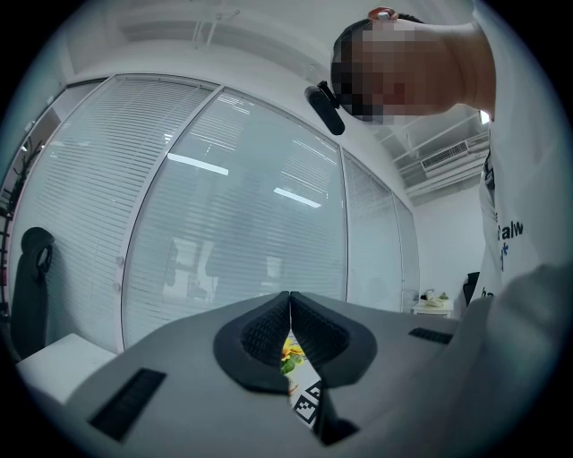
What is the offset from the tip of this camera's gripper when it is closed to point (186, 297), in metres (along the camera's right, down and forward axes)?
(-0.352, 0.190, 0.258)

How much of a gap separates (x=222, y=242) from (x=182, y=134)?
21.21 inches

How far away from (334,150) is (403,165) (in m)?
2.143

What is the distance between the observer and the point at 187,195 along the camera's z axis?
440 millimetres

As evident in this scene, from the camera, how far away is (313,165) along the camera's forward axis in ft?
2.671

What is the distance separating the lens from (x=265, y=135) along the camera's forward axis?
2.247 ft

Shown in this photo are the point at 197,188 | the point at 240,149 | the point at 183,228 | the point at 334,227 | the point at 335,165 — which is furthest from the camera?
the point at 335,165

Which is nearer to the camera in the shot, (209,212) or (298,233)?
(209,212)

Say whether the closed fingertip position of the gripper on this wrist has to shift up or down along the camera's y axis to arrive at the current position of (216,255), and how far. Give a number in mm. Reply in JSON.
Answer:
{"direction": "down", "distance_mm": 52}

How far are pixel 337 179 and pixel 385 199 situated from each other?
0.835 metres

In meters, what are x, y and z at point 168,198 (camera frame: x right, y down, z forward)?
(-0.439, -0.105, 0.401)

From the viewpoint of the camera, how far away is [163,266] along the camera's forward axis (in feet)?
1.157

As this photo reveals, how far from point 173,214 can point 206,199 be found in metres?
0.136

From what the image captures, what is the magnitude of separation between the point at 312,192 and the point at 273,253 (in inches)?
16.37

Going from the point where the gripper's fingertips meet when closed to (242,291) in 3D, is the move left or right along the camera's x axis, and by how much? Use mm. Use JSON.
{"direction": "left", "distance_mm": 179}

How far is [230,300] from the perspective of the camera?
1.444ft

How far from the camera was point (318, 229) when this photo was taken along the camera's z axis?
28.02 inches

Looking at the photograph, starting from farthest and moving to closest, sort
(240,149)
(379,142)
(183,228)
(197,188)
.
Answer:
(379,142) > (240,149) > (197,188) > (183,228)

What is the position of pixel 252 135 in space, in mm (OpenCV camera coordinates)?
(-192, -496, 641)

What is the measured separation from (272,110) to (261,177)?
0.599 meters

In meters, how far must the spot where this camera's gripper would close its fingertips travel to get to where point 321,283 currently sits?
0.612

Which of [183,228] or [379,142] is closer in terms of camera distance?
[183,228]

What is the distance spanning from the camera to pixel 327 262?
0.694 m

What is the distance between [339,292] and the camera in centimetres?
69.4

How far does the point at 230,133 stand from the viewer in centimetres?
58.1

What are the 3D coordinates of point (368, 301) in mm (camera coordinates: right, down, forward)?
(575, 537, 804)

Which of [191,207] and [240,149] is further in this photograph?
[240,149]
